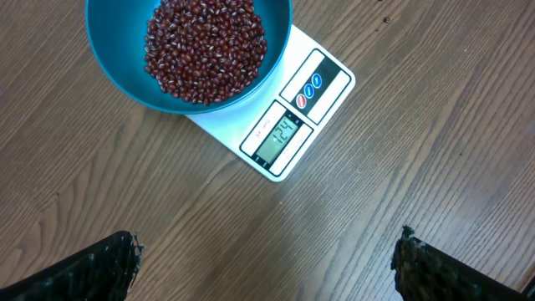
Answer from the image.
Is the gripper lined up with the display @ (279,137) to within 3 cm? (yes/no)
no
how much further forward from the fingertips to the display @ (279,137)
about 0.205 m
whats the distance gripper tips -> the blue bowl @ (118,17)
about 0.259 m
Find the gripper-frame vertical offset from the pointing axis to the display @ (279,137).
0.046 m down
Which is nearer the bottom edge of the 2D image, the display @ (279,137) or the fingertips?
the fingertips
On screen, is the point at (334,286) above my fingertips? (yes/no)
no
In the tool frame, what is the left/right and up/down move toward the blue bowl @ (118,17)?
0.139 m to the left / 0.073 m up
